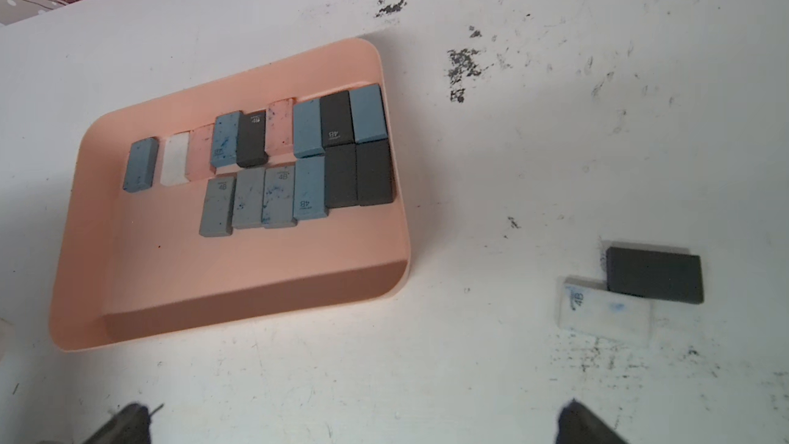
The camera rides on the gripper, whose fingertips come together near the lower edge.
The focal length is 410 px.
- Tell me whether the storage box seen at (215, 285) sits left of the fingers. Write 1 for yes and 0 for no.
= 1
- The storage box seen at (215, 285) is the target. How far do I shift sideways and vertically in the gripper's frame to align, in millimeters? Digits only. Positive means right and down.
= -108, 114
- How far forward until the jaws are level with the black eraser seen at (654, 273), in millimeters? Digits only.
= 129
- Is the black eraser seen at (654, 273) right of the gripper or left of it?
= right
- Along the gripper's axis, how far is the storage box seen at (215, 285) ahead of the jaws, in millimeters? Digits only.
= 191
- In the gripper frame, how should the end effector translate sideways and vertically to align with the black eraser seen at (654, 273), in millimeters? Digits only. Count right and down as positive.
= 171, 56
